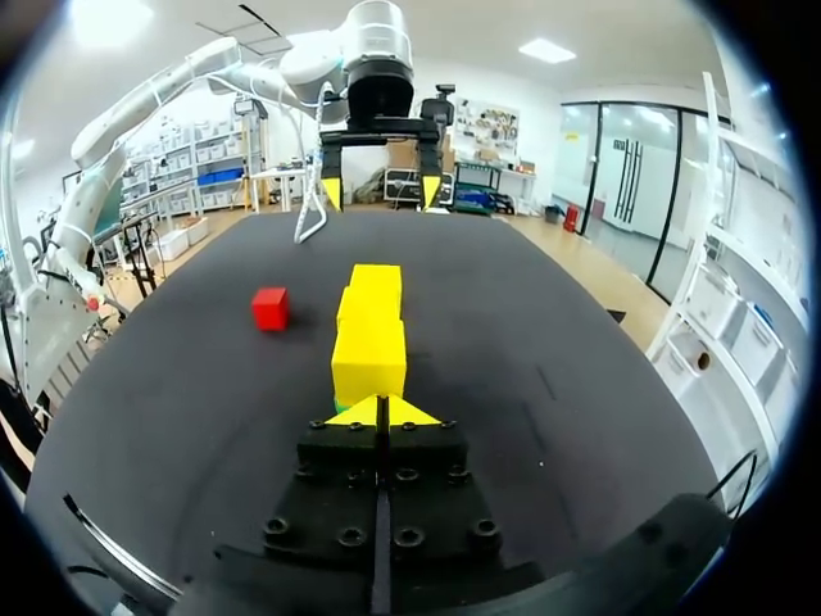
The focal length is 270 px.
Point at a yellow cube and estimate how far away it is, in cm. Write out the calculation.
Location: (368, 365)
Edges: (331, 364), (405, 358)
Span in the image = √((405 - 331)² + (364 - 358)²) = 74 px
Physical span ≈ 2.8 cm
Depth = focal length × physical span / span in the image = 270 × 2.8 / 74 = 10.2 cm
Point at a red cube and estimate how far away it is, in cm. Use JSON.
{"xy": [270, 304], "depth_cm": 23.9}
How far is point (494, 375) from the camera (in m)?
0.213
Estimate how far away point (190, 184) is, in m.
3.166
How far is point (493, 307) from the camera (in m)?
0.302
